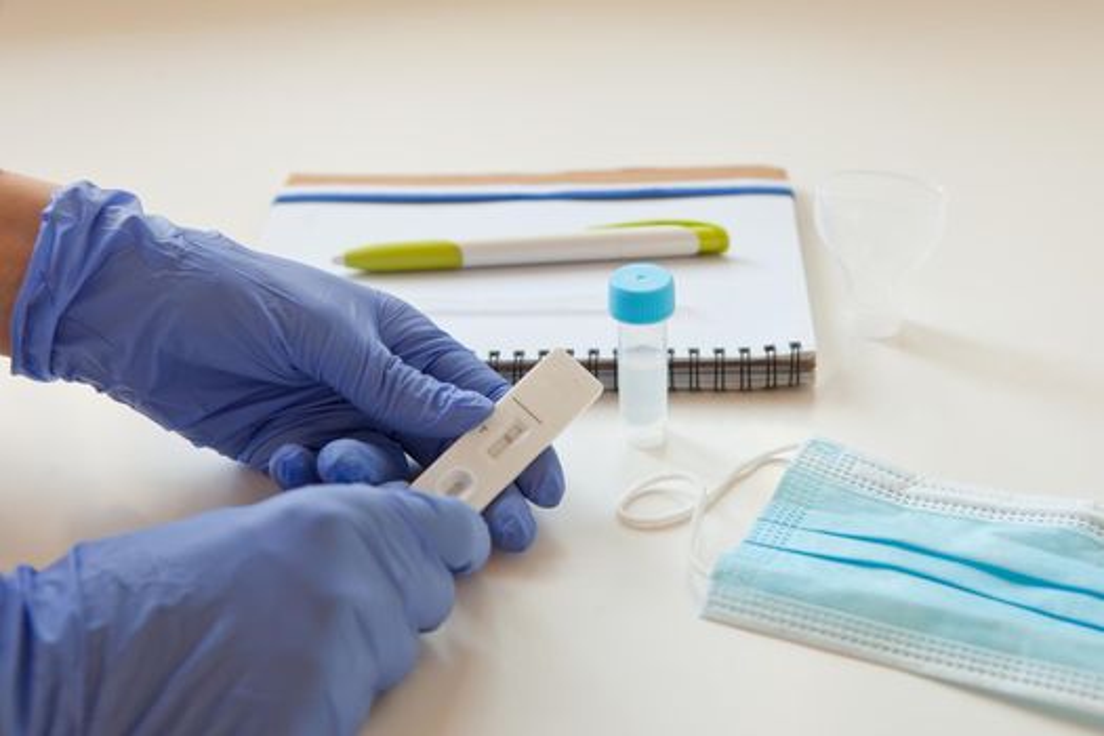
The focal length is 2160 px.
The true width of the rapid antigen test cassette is 2.0 centimetres.
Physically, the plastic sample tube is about 6.0 centimetres in length.
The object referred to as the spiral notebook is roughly 19.8 centimetres long.
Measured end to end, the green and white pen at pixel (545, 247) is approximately 14.3 centimetres.
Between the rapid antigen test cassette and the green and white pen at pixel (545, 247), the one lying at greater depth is the green and white pen.
